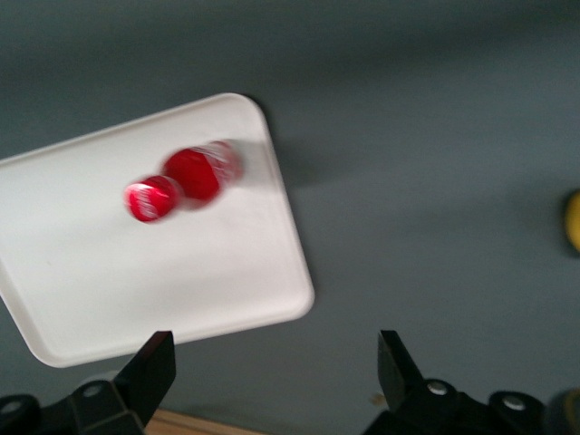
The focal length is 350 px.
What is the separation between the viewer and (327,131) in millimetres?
372

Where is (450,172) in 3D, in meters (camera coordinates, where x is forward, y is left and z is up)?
(0.379, -0.170, 0.049)

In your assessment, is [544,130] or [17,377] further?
[17,377]

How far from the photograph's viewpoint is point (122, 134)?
0.378m

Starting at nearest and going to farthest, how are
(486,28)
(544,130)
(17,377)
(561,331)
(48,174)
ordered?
(486,28) → (544,130) → (48,174) → (561,331) → (17,377)

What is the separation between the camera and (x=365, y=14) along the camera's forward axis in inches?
13.41

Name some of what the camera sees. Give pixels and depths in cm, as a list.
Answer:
- tray [136,290]: 42.9 cm

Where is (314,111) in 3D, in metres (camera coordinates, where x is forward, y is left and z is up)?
(0.367, -0.021, 0.111)

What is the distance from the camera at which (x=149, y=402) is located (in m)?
0.117

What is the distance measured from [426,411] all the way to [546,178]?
39.1cm

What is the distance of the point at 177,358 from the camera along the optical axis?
456 millimetres

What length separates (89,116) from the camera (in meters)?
0.375

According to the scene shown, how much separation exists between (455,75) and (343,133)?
12.6cm

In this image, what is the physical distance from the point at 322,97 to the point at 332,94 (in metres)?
0.011

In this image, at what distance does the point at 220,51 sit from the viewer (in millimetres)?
353

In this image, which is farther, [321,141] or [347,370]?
[347,370]

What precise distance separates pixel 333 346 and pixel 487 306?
0.194 m

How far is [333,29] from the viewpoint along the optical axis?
34.5cm
